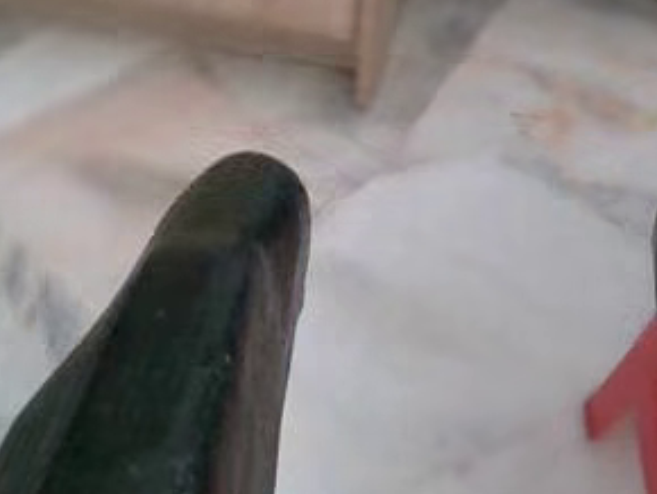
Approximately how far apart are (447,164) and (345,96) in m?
0.147

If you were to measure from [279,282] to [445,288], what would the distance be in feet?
2.571

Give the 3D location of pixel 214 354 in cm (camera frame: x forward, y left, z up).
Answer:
(6.7, 0.8, -0.8)

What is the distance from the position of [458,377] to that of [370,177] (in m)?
0.241

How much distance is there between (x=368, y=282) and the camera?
0.868 m

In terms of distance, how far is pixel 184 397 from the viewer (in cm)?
6.4

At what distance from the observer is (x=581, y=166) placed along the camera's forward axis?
0.969m

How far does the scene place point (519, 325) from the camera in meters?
0.843

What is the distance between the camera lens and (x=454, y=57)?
1079mm

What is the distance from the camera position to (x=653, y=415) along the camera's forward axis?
651mm

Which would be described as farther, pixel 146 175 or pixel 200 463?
pixel 146 175

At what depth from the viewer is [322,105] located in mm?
1017

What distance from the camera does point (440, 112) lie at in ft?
3.333

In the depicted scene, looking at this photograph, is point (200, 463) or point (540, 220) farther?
point (540, 220)

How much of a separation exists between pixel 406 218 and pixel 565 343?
19.8cm

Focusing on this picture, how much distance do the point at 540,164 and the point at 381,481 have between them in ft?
1.301

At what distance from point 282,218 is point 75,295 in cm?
79.2

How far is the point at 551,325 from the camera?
2.768 feet

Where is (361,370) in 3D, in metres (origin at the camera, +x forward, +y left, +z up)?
(0.810, -0.029, -0.106)

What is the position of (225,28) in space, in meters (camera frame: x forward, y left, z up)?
(0.985, 0.109, 0.233)
